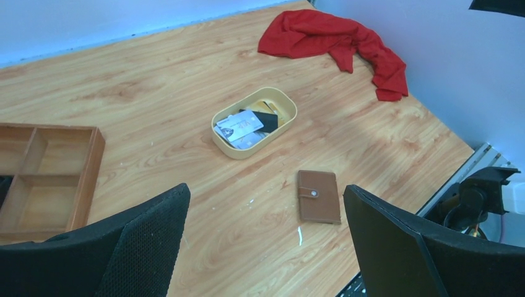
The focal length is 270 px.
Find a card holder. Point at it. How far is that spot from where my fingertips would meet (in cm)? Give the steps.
Where the fingertips would meet: pixel (265, 184), depth ≈ 14.9 cm
Card holder: pixel (317, 195), depth ≈ 50.9 cm
Ahead = object depth - fingertip depth = 50.9 - 14.9 = 36.0 cm
Right of the fingertips ≈ 9.7 cm
Down from the fingertips ≈ 6.5 cm
Total distance = √(ahead² + right² + down²) = √(36.0² + 9.7² + 6.5²) = 37.8 cm
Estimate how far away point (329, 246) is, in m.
0.481
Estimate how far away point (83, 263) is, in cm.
6.4
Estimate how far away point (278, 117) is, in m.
0.600
